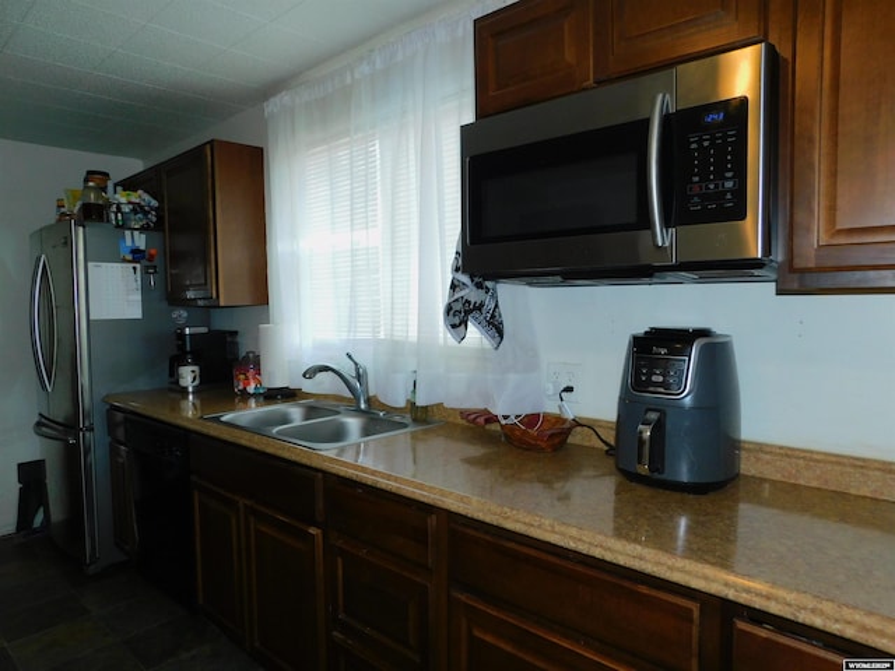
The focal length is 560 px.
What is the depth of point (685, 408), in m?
1.230
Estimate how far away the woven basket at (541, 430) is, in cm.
165.3
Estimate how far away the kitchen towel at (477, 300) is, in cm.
168.0
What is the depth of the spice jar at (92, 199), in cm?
293.0
